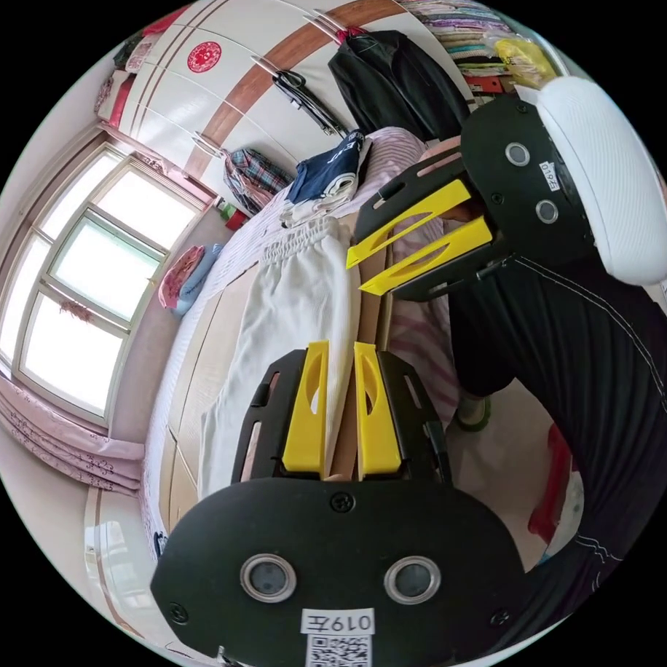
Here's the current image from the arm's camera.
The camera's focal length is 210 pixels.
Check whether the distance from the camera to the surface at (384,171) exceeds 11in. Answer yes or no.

Yes.

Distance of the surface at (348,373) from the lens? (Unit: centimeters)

Somewhere near 28.9cm.

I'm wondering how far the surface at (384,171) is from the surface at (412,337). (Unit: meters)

I'd say 0.621m.

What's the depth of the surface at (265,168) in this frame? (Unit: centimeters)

Roughly 187.2cm.

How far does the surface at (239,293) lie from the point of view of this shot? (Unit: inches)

Depth: 33.8in.

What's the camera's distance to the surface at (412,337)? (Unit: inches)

The surface at (412,337) sits about 13.6in away.

